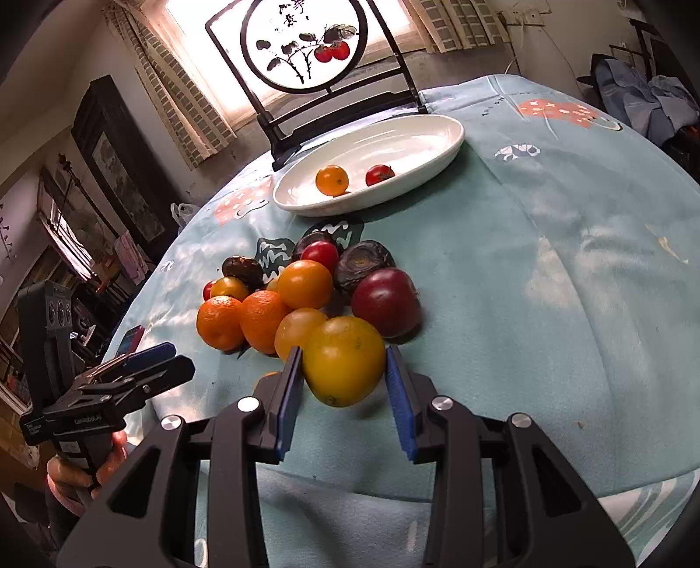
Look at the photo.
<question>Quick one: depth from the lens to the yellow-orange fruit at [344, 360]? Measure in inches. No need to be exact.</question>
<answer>Close to 4in.</answer>
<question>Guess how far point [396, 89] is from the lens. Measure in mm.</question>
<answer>Roughly 905mm from the viewpoint.</answer>
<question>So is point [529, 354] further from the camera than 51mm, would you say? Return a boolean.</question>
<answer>true</answer>
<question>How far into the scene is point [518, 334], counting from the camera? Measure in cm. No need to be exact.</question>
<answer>That's 12cm.</answer>
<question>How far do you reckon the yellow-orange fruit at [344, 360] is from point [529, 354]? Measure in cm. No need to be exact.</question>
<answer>Somewhere around 9cm.</answer>
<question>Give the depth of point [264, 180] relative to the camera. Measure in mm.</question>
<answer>Roughly 525mm.</answer>
